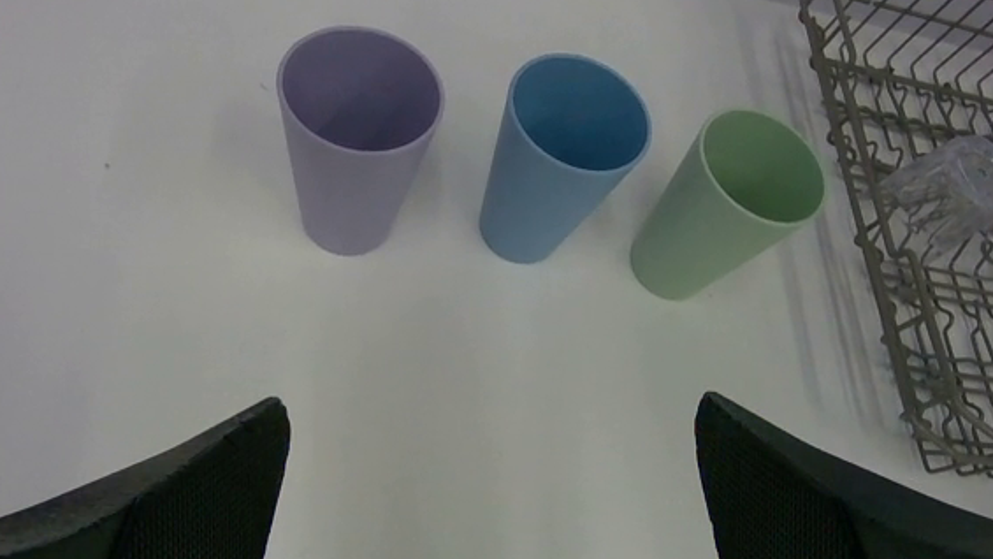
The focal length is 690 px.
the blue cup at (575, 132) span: 13.1 cm
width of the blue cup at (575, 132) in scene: 7.7 cm
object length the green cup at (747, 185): 13.5 cm
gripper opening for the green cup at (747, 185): 7.2 cm
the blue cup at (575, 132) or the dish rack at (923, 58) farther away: The dish rack
